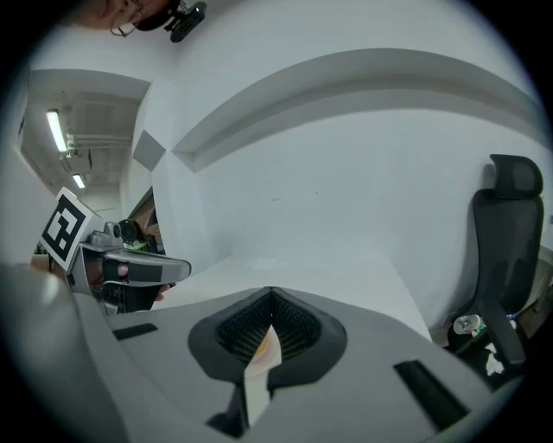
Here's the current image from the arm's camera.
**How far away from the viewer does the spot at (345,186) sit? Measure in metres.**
0.432 m.

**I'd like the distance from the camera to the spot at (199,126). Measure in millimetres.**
514 mm.

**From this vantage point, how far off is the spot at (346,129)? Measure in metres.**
0.383 m.

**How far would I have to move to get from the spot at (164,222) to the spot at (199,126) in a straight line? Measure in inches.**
26.9 in.

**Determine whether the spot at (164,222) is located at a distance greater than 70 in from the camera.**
No.

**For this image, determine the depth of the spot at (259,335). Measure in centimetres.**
8.4 cm.

